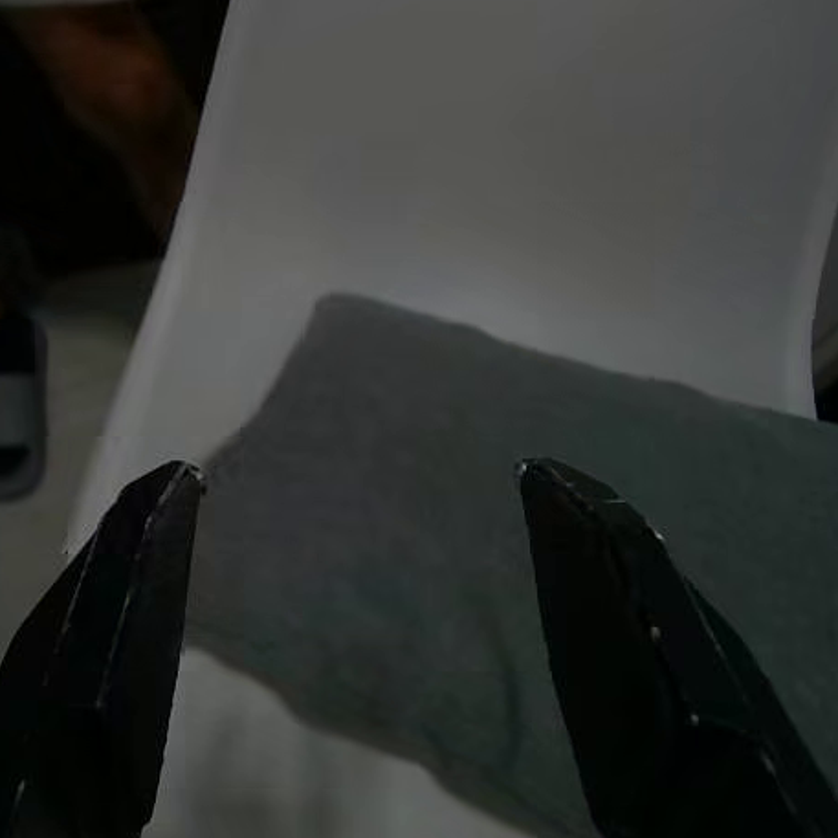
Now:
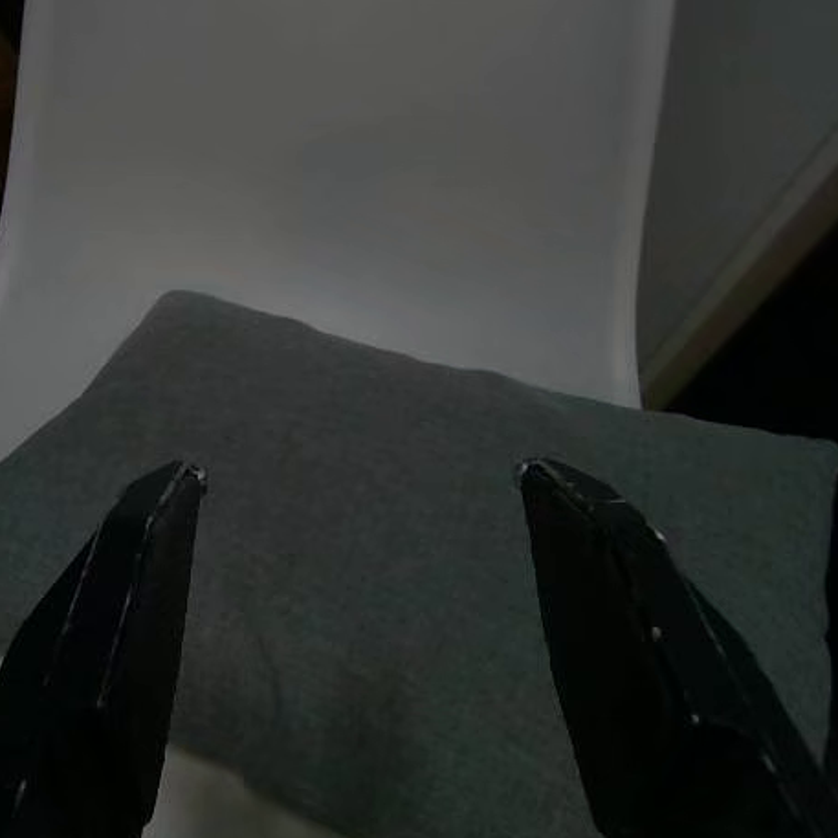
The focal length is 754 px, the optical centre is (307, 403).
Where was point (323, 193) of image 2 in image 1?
[487, 201]
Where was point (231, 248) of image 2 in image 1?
[392, 253]
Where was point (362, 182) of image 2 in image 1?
[527, 191]
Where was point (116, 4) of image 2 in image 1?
[305, 17]
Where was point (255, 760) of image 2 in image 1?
[485, 751]
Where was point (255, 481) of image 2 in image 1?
[468, 484]
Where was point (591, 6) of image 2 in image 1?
[785, 18]
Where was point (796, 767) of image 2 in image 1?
on the gripper
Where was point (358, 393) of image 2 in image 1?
[552, 400]
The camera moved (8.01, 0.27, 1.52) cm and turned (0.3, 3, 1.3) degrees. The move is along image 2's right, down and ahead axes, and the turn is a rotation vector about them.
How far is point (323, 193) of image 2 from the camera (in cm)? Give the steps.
Match in image 1: (487, 201)
Lens distortion: small
Corrected for the turn = (487, 201) rotated by (-0.3, -3, -1.3) degrees = (441, 204)
Parallax in x = 441 - 323 = 118 px
Pixels from centre = 441 - 307 = 134 px
Depth = (focal length × move right - pixels from centre × move ahead) / parallax = (754 × 8.01 - 134 × 1.52) / 118 = (6039.54 - 203.68) / 118 = 5835.86 / 118 = 49.5 cm
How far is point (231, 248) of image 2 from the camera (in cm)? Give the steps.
Match in image 1: (392, 253)
Lens distortion: small
Corrected for the turn = (392, 253) rotated by (-0.3, -3, -1.3) degrees = (349, 256)
Parallax in x = 349 - 231 = 118 px
Pixels from centre = 349 - 307 = 42 px
Depth = (focal length × move right - pixels from centre × move ahead) / parallax = (754 × 8.01 - 42 × 1.52) / 118 = (6039.54 - 63.84) / 118 = 5975.7 / 118 = 50.6 cm
